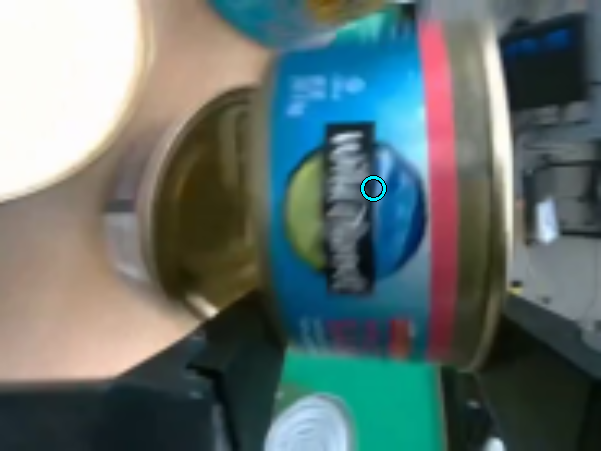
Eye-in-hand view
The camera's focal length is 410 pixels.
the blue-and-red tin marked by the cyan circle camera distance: 0.07 m
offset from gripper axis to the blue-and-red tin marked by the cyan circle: left by 0.00 m, up by 0.04 m
